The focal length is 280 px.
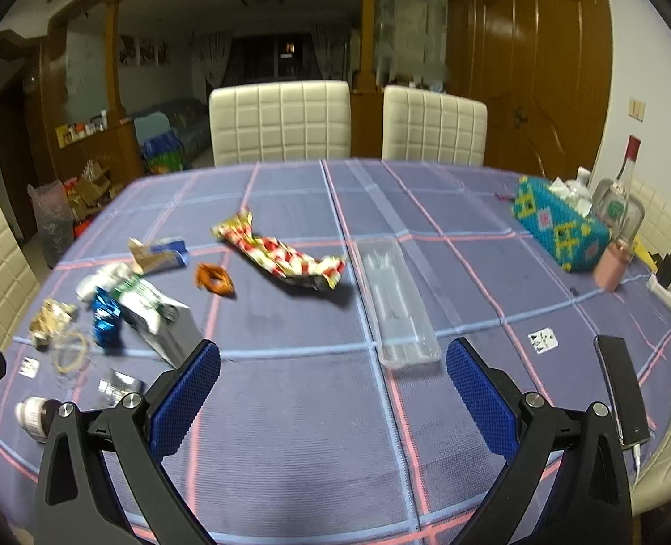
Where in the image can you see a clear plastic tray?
(397, 303)

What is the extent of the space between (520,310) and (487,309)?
0.05m

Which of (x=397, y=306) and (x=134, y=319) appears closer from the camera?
(x=134, y=319)

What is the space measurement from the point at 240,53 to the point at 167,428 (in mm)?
6368

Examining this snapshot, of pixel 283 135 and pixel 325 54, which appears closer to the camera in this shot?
pixel 283 135

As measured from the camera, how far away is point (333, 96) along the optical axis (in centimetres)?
65.3

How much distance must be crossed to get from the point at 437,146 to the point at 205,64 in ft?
19.22

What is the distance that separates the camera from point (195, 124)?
11.737 feet

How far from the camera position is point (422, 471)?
0.15 metres

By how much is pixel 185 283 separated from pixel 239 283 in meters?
0.07

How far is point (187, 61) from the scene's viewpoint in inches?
144.43

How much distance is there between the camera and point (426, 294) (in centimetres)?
29.3

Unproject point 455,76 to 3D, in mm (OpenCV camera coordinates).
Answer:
(983, -1591, 1675)

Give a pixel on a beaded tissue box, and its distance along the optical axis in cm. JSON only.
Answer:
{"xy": [558, 222], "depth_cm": 34.5}

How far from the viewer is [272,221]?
40.3cm

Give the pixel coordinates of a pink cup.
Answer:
(611, 265)

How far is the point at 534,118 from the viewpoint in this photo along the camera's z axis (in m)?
1.07

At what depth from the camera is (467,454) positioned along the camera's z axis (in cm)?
15.9

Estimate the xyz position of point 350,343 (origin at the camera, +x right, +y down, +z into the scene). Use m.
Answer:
(0.014, 0.064, 0.243)

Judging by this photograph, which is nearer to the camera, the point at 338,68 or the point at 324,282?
the point at 324,282

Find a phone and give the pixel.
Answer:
(622, 388)
